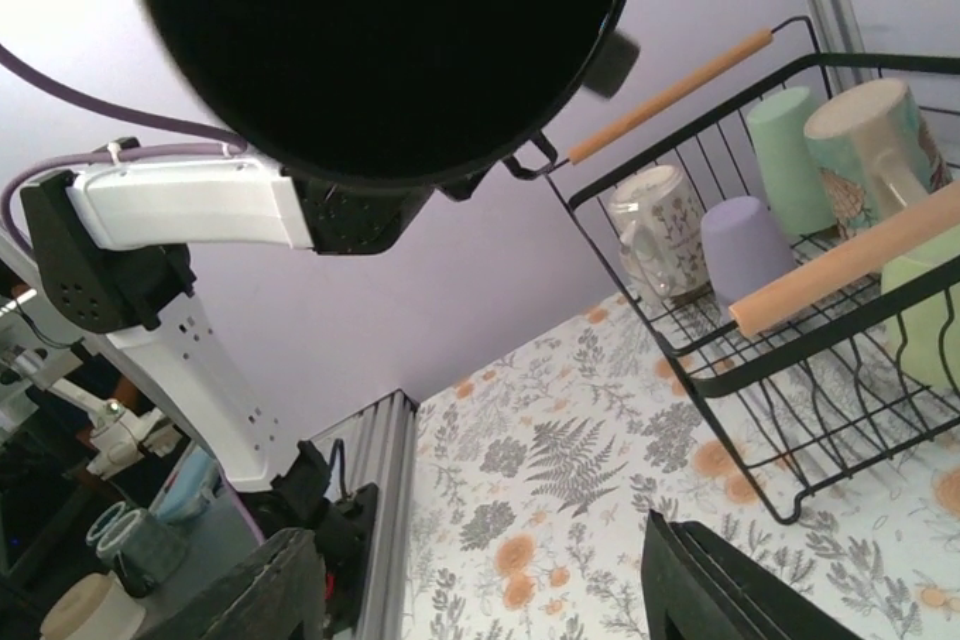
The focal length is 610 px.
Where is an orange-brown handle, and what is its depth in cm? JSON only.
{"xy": [760, 38], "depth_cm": 64.7}
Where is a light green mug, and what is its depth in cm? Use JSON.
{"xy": [914, 346], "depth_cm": 39.7}
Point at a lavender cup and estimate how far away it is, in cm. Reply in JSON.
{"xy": [747, 250], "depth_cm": 51.7}
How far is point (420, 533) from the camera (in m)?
0.64
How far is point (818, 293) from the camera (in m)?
0.29
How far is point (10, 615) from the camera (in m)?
3.03
